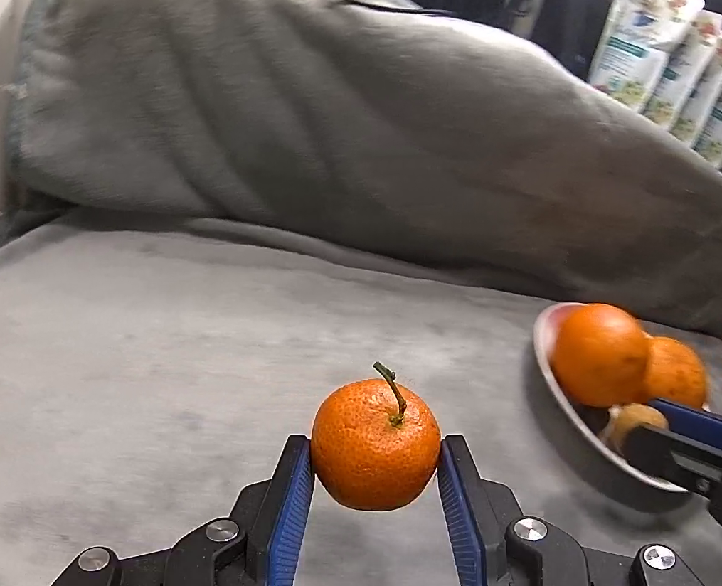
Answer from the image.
Query: Any idea how far pixel 261,63 is from the plate @ 569,410?
Options: 0.47 meters | 0.76 meters | 0.29 meters | 0.18 meters
Result: 0.29 meters
Query: Which one is deeper in the image, the plate @ 569,410 or pixel 420,245?
Options: the plate @ 569,410 | pixel 420,245
Result: pixel 420,245
Query: Is pixel 261,63 or is pixel 482,513 the farther one from the camera?
Options: pixel 482,513 | pixel 261,63
Result: pixel 261,63
Query: From this vantage point, how far off is pixel 178,563?
Options: 0.02 meters | 0.13 meters | 0.03 meters | 0.06 meters
Result: 0.06 meters
